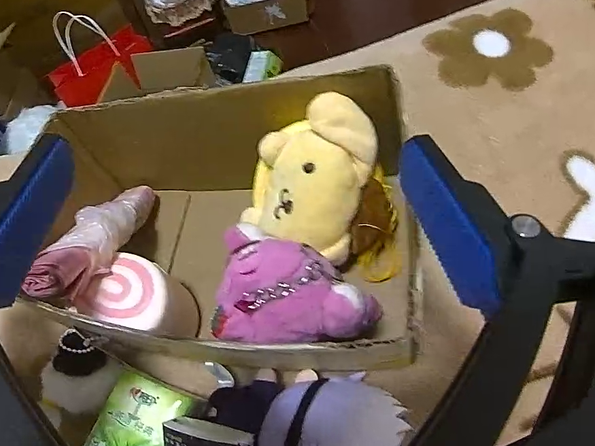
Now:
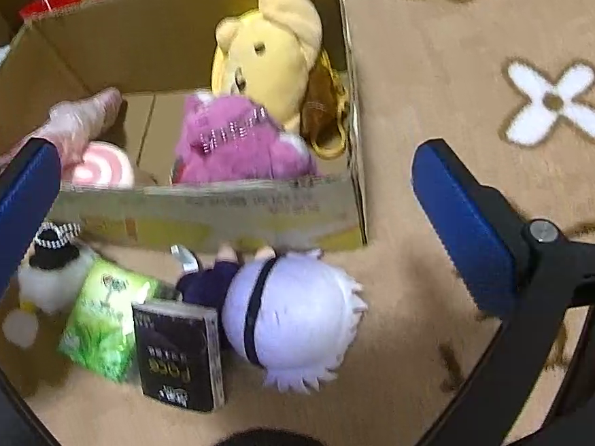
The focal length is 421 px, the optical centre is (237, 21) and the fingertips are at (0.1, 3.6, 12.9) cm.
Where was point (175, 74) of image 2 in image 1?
[213, 175]
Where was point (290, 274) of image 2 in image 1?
[333, 404]
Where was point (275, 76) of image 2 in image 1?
[324, 197]
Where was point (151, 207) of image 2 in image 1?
[187, 346]
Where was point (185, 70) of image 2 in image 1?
[224, 170]
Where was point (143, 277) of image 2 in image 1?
[174, 392]
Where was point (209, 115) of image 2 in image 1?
[256, 267]
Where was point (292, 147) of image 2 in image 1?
[347, 299]
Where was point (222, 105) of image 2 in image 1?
[270, 254]
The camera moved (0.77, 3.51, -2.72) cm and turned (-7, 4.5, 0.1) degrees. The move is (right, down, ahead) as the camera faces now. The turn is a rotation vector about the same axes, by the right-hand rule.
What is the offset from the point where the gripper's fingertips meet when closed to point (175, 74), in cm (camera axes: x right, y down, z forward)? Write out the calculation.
Match in image 1: (213, 175)
Lens distortion: too large to triangulate
Depth by eye ≈ 33.4 cm
Right of the camera = (x - centre x) × depth / focal length = (175 - 237) × 33.4 / 421 = -4.9 cm
Down from the camera = (y - centre y) × depth / focal length = (74 - 21) × 33.4 / 421 = 4.2 cm
Offset = (right, down, depth) - fingertips = (-4.9, 4.2, 33.4) - (0.1, 3.6, 12.9) = (-5.0, 0.6, 20.5) cm
Between the fingers? no
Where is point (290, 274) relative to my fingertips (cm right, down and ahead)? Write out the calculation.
Match in image 1: (333, 404)
Lens distortion: too large to triangulate
Depth by eye ≈ 18.5 cm
Right of the camera ≈ 2.7 cm
Down from the camera ≈ 12.9 cm
Offset = (right, down, depth) - fingertips = (2.7, 12.9, 18.5) - (0.1, 3.6, 12.9) = (2.6, 9.3, 5.6) cm
Between the fingers? no
